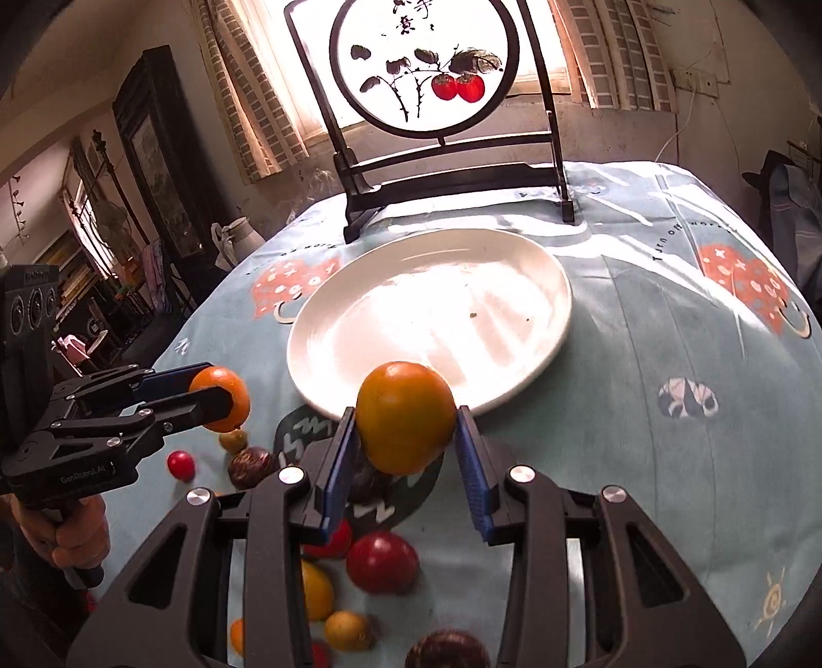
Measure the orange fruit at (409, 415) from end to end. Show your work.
Actual size ≈ 3.6 cm
Opposite edges: (357, 432), (454, 401)
Size in pixels = √((454 - 357)² + (432 - 401)²) = 102 px
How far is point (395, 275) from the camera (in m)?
0.361
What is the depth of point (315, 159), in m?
1.124
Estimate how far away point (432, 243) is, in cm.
36.3
